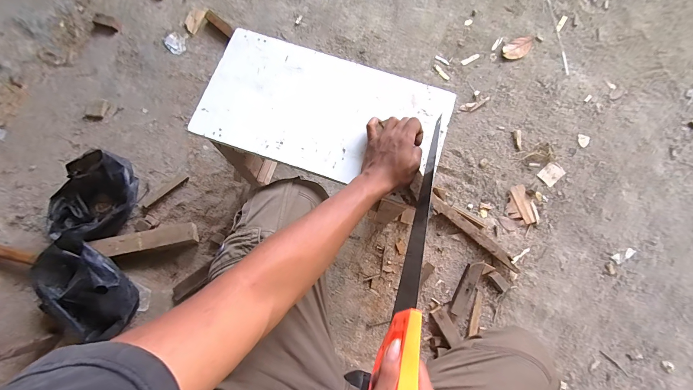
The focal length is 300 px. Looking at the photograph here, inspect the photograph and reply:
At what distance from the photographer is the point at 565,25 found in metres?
0.92

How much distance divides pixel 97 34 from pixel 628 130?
1.48 m

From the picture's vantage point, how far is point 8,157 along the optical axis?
730 millimetres

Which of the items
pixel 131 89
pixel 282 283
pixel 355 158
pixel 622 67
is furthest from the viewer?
pixel 622 67

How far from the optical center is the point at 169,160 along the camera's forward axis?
74.2cm

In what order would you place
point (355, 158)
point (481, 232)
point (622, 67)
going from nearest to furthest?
point (355, 158), point (481, 232), point (622, 67)

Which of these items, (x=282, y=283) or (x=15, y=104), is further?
(x=15, y=104)

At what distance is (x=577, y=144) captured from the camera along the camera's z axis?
80.4 cm

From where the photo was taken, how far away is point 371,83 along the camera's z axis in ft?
1.78

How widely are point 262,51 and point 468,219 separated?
0.59 meters

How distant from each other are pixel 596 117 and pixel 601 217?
28.4 cm

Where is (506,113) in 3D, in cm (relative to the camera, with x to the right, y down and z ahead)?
(43.5, -22.3, 82.1)

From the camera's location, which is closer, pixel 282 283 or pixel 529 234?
pixel 282 283

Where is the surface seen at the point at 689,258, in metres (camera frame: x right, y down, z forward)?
(0.838, 0.155, 0.736)

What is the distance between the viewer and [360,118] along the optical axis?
1.726ft

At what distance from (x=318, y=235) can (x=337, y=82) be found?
1.055 feet

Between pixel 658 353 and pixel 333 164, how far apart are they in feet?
2.82

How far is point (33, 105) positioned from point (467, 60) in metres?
1.17

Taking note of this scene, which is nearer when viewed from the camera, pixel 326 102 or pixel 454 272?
pixel 326 102

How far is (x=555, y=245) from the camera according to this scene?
0.74 m

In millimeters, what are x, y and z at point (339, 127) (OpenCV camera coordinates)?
(-12, -117, 521)

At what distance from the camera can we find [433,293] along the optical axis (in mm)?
700

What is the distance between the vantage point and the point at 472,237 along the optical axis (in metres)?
0.71
